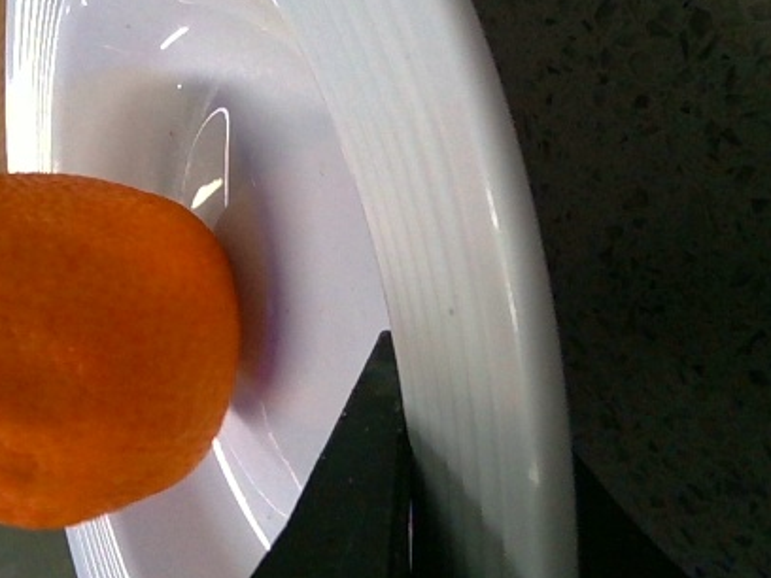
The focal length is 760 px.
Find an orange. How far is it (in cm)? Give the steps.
Location: (48, 342)
Opposite edges: (52, 174), (52, 527)
Apparent size = 527 - 174 = 353 px
Physical size ≈ 6.6 cm
Depth = focal length × physical size / apparent size = 760 × 6.6 / 353 = 14.2 cm
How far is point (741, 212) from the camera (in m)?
0.09
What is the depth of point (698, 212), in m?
0.09
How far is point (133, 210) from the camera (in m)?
0.15
